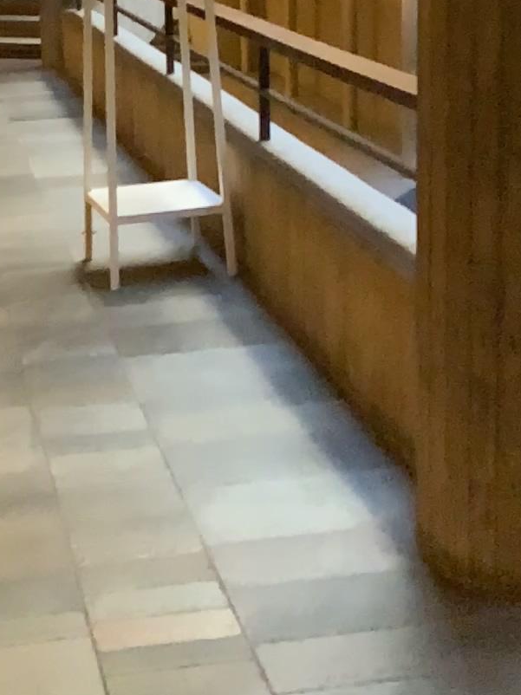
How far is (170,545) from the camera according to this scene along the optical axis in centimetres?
324

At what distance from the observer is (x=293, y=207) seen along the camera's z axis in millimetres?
4442

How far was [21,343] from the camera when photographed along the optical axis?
450 centimetres

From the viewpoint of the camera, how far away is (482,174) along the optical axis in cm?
277

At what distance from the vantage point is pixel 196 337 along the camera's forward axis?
4.59 meters

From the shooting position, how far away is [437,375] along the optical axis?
3.04 metres

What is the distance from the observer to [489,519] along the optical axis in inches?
118

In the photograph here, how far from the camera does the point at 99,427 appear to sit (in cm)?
387

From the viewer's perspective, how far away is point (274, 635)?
288 cm
